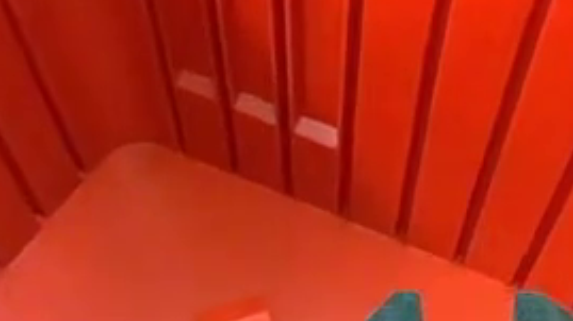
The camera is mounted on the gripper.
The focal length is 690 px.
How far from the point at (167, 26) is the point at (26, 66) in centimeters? 6.1 cm.
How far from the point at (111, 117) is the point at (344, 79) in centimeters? 14.9 cm.
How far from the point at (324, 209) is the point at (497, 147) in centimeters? 12.0 cm.
